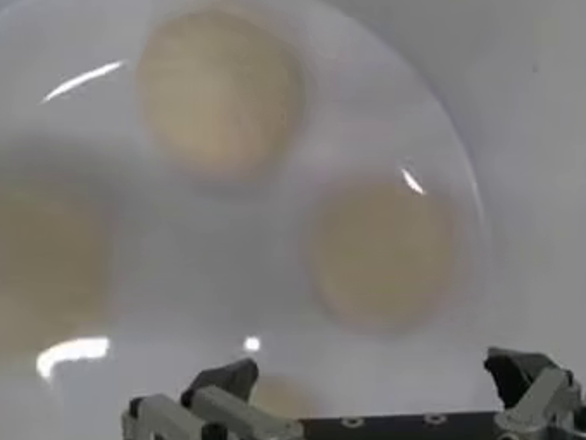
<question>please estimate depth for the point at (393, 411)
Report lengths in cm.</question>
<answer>32.7cm</answer>
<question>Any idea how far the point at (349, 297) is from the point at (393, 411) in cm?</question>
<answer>7.5cm</answer>
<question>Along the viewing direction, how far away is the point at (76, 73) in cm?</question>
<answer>28.6cm</answer>
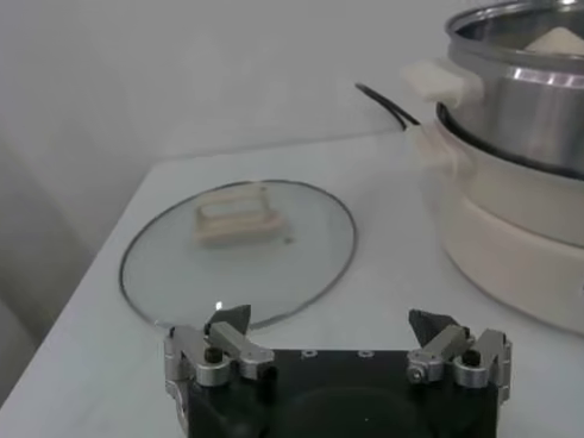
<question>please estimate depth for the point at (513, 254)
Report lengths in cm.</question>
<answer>30.0cm</answer>
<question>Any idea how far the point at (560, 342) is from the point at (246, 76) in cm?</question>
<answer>52.7cm</answer>
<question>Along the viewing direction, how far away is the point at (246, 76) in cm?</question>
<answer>60.9cm</answer>
